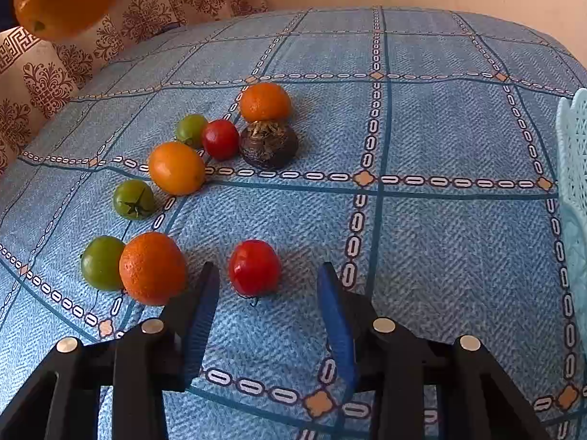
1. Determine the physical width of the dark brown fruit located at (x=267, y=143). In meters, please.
Roughly 0.039 m
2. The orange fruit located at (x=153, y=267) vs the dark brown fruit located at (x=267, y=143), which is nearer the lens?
The orange fruit
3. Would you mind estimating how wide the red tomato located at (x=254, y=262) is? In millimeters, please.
Roughly 24 mm
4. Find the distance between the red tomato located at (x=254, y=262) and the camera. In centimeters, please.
Roughly 13.2 cm
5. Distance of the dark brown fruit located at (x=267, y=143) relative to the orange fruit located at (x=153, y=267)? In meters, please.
Roughly 0.104 m
